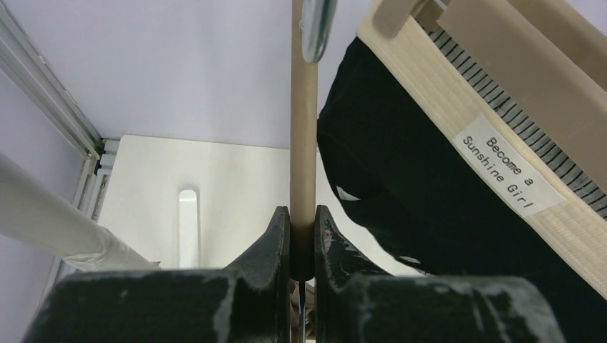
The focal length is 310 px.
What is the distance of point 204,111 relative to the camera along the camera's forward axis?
0.518 metres

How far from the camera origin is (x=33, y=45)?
1.254ft

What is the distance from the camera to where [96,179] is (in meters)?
0.549

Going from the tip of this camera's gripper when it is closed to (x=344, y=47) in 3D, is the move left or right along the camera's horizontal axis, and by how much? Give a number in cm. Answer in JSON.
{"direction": "right", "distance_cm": 4.9}

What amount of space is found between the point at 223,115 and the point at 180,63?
4.82 inches

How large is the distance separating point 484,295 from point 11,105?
21.36 inches

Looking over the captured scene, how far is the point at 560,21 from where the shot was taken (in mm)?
170

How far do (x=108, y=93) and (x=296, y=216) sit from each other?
48.2 centimetres

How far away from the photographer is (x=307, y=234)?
0.105 metres

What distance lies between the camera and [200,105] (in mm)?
502

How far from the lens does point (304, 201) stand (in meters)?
0.118

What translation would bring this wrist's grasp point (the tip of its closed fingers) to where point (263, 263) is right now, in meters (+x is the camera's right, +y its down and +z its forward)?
(-0.010, 0.005, -0.067)

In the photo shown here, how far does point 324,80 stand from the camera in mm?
462

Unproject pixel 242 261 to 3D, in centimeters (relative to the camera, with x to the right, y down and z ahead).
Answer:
(-1.8, 2.5, 8.5)

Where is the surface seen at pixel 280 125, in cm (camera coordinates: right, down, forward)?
(-5.1, -8.5, 55.9)

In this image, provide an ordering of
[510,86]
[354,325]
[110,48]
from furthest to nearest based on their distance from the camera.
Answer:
[110,48] → [510,86] → [354,325]

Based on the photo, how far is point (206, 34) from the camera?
38.1cm

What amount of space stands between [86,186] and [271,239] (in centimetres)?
58.5

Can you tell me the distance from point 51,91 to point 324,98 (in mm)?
391

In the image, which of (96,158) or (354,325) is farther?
(96,158)

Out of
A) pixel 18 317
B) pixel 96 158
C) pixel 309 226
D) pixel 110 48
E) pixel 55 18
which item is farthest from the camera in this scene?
pixel 96 158

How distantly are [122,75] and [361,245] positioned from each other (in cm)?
47.9

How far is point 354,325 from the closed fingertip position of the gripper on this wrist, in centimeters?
11.7

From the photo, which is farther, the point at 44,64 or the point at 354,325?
the point at 44,64

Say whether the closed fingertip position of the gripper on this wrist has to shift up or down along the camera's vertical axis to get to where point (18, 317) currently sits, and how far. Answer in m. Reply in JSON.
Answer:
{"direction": "down", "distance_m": 0.185}

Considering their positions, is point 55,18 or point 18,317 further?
point 18,317

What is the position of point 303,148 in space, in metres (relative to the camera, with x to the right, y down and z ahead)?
(-0.002, -0.009, 0.115)
